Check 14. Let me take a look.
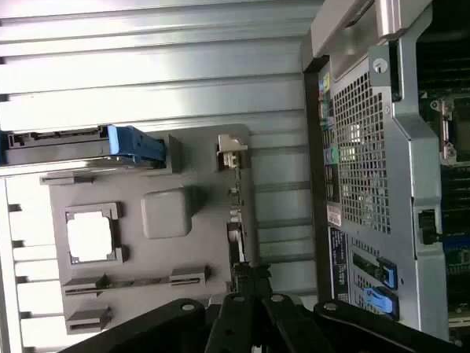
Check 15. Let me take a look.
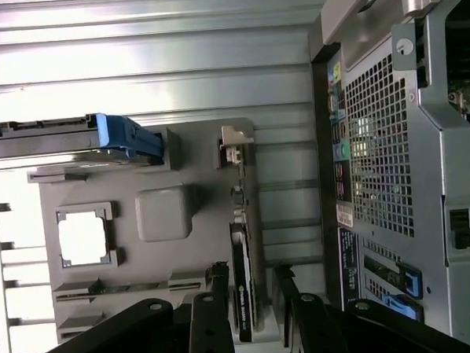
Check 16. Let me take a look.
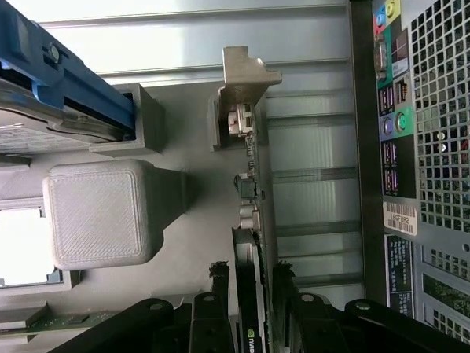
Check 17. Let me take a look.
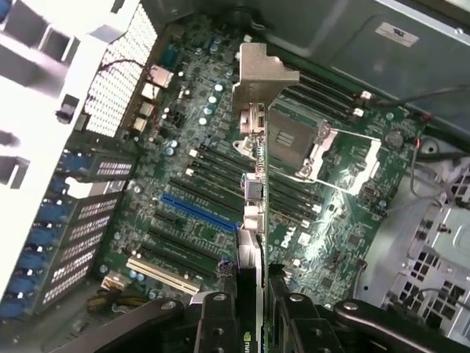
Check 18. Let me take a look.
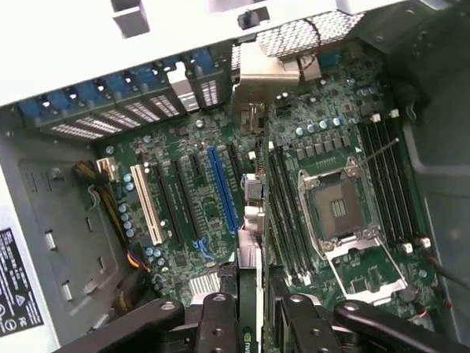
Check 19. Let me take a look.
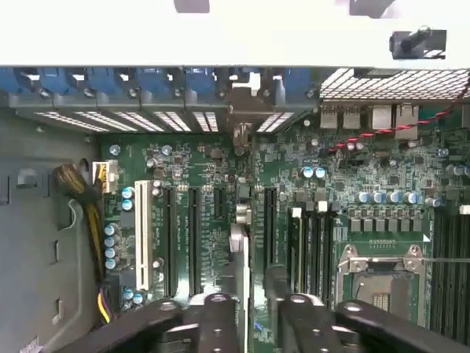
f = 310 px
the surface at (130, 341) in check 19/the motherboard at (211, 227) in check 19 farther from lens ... the motherboard at (211, 227) in check 19
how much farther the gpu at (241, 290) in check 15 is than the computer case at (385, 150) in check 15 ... 1.2 inches
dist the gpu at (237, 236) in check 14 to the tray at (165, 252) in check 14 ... 4.2 inches
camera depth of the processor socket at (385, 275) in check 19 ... 10.0 inches
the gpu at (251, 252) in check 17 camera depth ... 5.8 inches
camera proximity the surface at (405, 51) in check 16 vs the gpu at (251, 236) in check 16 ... the gpu at (251, 236) in check 16
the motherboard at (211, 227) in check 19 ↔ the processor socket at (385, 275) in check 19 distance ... 5.9 inches
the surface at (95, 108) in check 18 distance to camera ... 8.8 inches
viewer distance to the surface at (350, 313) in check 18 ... 3.8 inches
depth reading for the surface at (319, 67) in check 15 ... 11.6 inches
